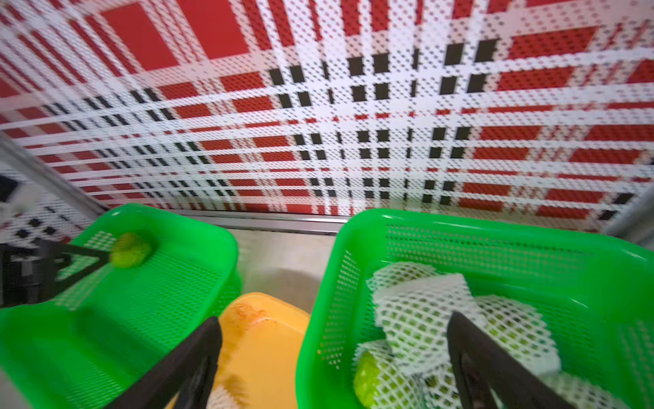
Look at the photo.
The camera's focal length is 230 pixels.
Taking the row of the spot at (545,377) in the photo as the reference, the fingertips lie above it.
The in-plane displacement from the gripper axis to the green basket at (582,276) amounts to 318 millimeters to the right and 120 millimeters down.
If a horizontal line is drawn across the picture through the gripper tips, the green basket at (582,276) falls above it.
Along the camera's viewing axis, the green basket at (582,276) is 288 millimeters out.
